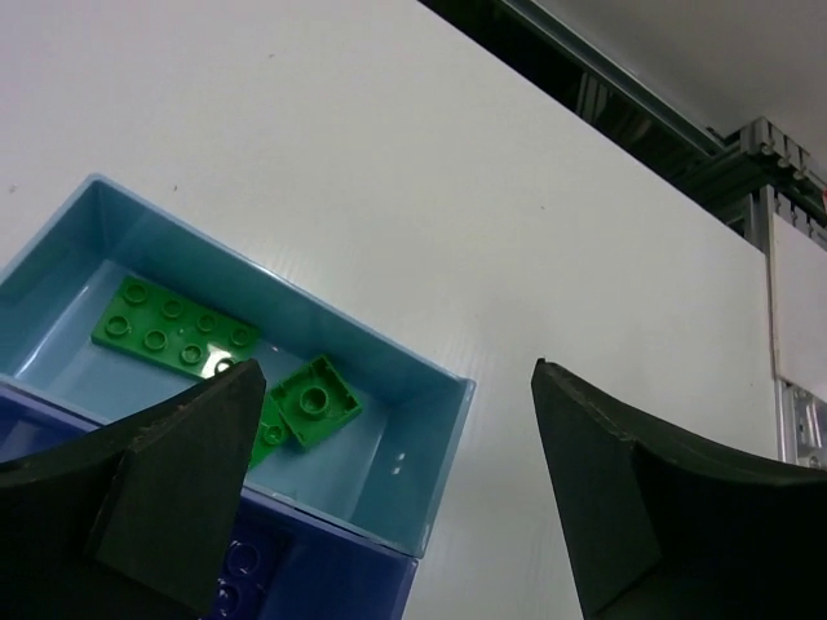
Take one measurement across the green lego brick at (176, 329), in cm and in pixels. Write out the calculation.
Physical size ≈ 3.1 cm
Edges: (163, 365), (187, 300)
Size in the image = √((187 - 163)² + (365 - 300)²) = 69 px
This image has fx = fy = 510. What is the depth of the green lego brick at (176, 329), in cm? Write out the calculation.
Distance = focal length · physical size / size in the image = 510 · 3.1 / 69 = 22.9 cm
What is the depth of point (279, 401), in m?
0.23
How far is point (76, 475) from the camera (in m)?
0.07
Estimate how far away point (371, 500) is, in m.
0.24
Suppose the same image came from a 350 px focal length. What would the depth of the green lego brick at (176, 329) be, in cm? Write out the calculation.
Distance = focal length · physical size / size in the image = 350 · 3.1 / 69 = 15.7 cm
